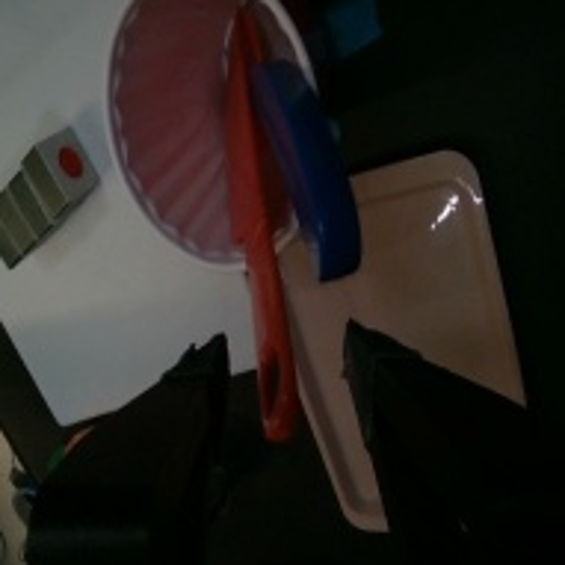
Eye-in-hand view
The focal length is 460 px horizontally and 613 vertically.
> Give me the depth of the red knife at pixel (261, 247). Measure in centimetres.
17.3 centimetres
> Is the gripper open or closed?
The gripper is open.
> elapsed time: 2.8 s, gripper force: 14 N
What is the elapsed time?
The elapsed time is 2.8 s.
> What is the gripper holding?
Nothing
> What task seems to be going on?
The gripper seems to be reaching for the red knife, perhaps to pick it up.
